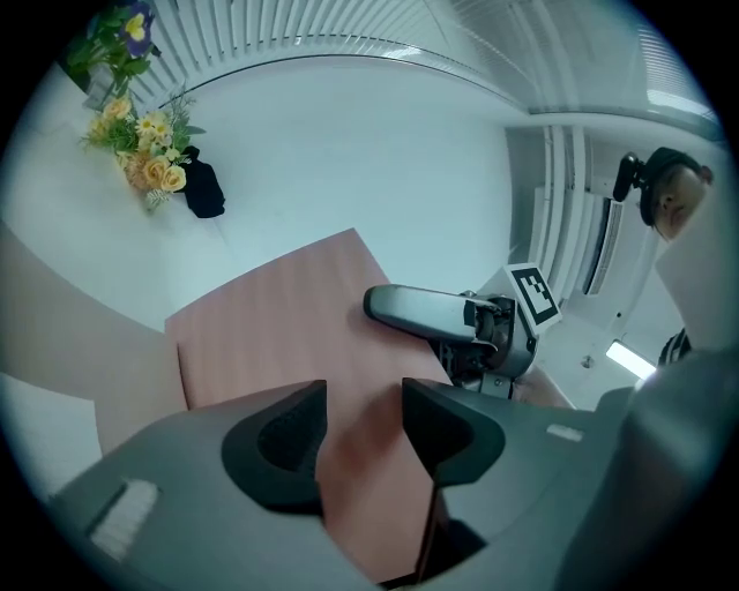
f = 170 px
distance camera to the spot at pixel column 396, row 174 = 0.641 meters.
the spot at pixel column 358, row 189 ↔ the spot at pixel column 396, row 174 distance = 0.191 meters.
the spot at pixel column 358, row 189 range from camera = 0.601 meters.
range to the spot at pixel column 491, row 236 = 1.154 meters.
measured depth of the spot at pixel column 311, row 374 = 0.117 meters.
